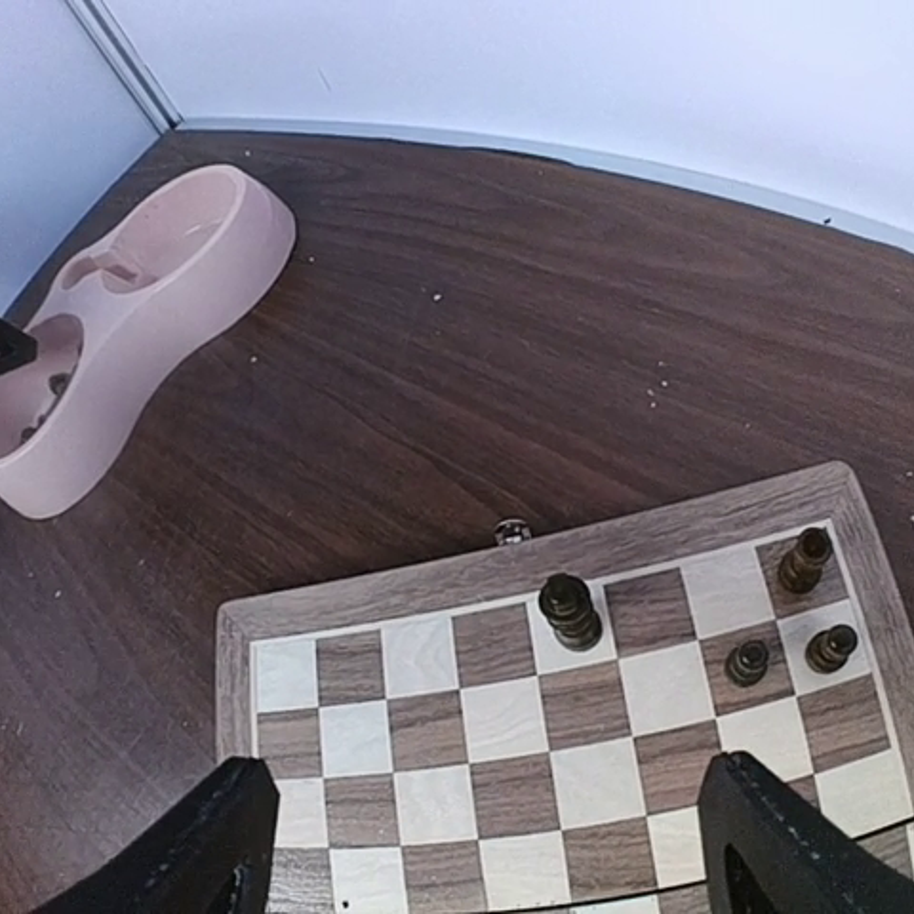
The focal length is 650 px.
Prompt: Gripper pointing at the dark pawn at (564, 600) with under 20 millimetres of offset from its axis? Reply YES or NO.
Response: NO

Prompt: Guess how far the dark pawn at (564, 600) is from the lens.
Response: 191 millimetres

Prompt: Still short of the board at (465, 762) after the jaws advance 180 millimetres straight ahead? Reply YES or NO.
Response: NO

Prompt: what's the side-to-side gap from the fingers to the board
Response: Left 7 millimetres

